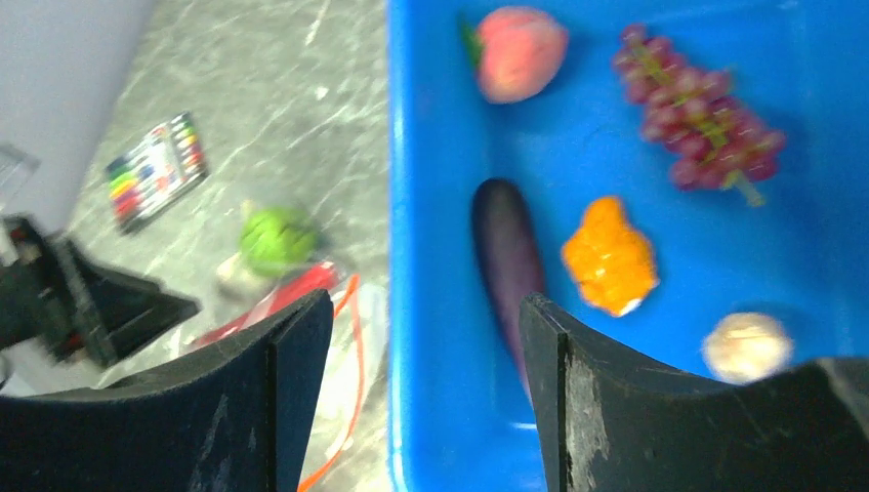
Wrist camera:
Q1. Suppose the lens faces south horizontally: is the bulb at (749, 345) more to the west or east of the image centre?
A1. west

Q2. Would moving the gripper leftward in the image take it from the bulb toward the eggplant?
A2. yes

